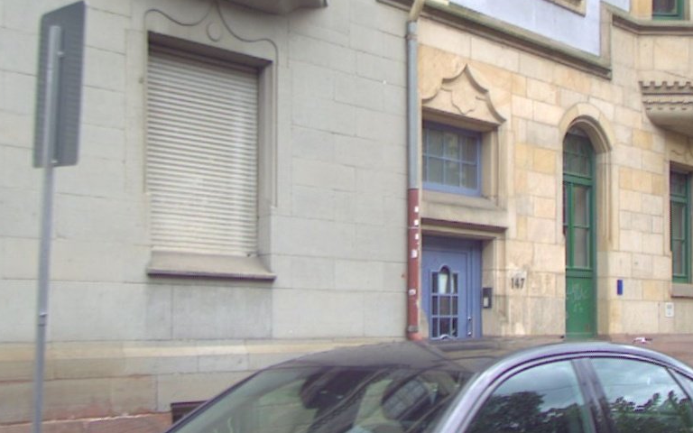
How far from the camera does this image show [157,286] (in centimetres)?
734

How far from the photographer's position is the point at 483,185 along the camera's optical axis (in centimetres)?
1090

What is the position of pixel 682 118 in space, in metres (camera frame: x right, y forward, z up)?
(4.81, 13.37, 1.33)

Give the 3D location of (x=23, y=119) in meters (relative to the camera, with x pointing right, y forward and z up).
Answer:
(-2.41, 6.66, 0.69)

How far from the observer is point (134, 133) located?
7304mm

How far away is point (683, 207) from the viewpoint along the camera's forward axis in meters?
14.5

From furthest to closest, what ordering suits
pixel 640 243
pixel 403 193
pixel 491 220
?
pixel 640 243 → pixel 491 220 → pixel 403 193

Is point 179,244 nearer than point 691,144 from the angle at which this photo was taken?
Yes

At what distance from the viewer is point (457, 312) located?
34.3 feet

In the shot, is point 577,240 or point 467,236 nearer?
point 467,236

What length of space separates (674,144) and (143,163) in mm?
9104

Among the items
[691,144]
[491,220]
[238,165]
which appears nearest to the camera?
[238,165]

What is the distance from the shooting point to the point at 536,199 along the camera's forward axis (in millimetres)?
11146

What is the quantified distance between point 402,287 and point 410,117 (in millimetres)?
1707

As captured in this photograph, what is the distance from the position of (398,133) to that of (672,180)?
6.46 metres

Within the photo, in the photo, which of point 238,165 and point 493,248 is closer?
point 238,165

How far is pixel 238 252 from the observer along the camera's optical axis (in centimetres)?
819

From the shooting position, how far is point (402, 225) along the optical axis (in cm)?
946

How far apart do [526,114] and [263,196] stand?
420 cm

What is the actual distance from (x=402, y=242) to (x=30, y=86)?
13.8ft

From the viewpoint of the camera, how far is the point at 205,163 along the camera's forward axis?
8.03 m

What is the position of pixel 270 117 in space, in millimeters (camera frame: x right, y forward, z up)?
(-716, 8384, 868)

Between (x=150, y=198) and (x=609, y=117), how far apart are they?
7155mm
